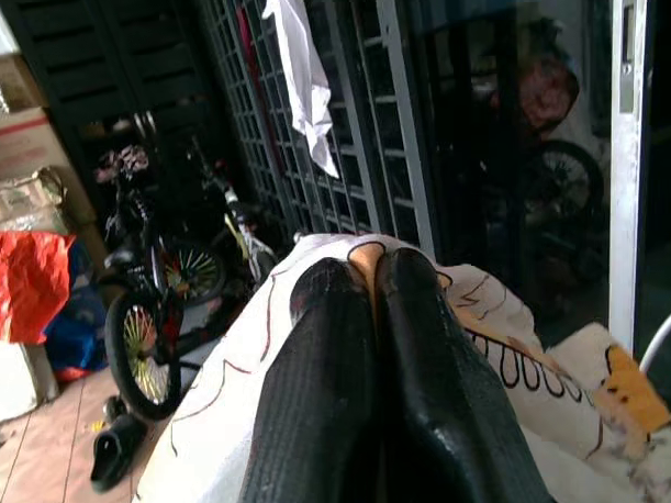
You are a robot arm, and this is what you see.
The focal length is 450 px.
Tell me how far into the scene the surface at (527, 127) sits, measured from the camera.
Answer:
About 38.1 inches
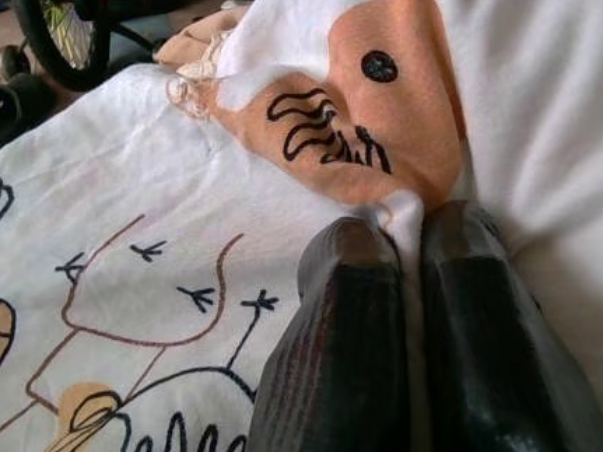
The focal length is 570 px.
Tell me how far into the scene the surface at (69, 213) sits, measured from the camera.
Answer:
About 5.8 inches
